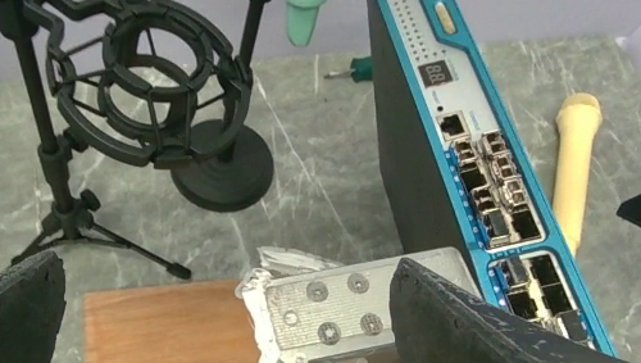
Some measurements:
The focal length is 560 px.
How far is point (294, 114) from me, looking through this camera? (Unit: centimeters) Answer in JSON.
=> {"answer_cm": 65.1}
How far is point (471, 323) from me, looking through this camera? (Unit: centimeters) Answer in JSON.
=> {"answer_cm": 9.9}
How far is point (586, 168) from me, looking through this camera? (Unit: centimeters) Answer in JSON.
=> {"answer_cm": 67.8}
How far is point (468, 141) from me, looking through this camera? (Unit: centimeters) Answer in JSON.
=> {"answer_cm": 29.8}
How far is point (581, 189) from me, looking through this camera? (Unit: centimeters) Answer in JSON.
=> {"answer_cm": 65.7}
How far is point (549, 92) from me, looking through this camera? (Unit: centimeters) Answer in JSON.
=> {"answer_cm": 78.7}
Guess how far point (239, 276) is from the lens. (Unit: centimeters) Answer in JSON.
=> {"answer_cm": 52.9}
